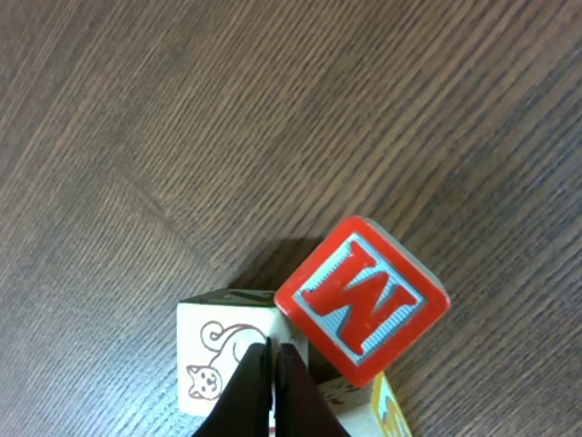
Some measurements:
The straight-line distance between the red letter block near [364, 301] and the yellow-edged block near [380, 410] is 2.8 cm.
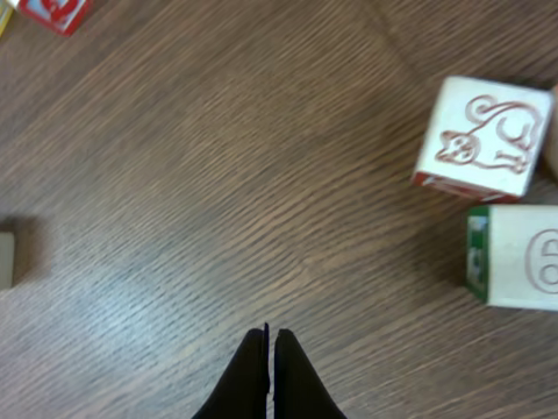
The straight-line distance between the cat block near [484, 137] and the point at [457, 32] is 5.6 cm.
